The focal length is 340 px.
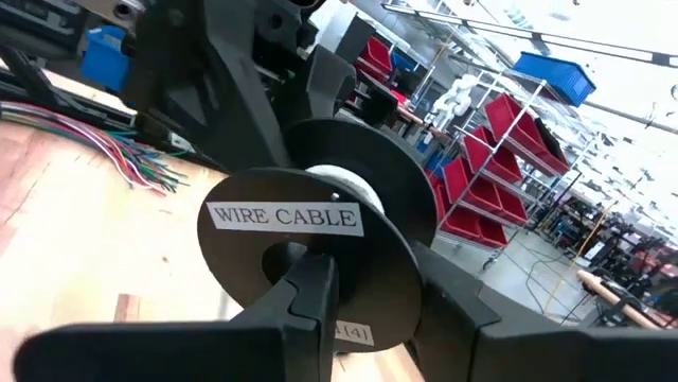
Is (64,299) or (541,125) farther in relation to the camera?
(541,125)

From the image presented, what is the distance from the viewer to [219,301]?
37.2 centimetres

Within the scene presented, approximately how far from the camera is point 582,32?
3806mm

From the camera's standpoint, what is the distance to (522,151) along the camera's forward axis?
3022 mm

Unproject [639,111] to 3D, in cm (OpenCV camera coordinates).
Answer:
(338.3, -91.8, 385.6)

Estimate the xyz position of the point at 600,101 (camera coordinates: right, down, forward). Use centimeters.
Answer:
(311.8, -110.2, 409.1)

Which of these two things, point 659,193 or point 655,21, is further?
point 659,193

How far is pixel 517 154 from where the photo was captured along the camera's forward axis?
309.5 cm

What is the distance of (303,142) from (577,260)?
5.917 meters

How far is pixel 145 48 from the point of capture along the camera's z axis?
125 mm

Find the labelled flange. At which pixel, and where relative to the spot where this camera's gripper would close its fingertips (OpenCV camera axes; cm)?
(371, 274), offset (-0.3, 0.2, -2.1)

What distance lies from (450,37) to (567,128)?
6.636 feet

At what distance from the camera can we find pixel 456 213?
3280mm

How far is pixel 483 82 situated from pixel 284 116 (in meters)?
3.736

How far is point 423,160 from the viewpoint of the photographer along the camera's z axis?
3574 millimetres

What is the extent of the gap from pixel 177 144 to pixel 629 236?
5673 mm

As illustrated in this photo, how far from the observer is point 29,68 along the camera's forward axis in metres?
0.465

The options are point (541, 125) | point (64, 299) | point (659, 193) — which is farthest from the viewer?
point (659, 193)
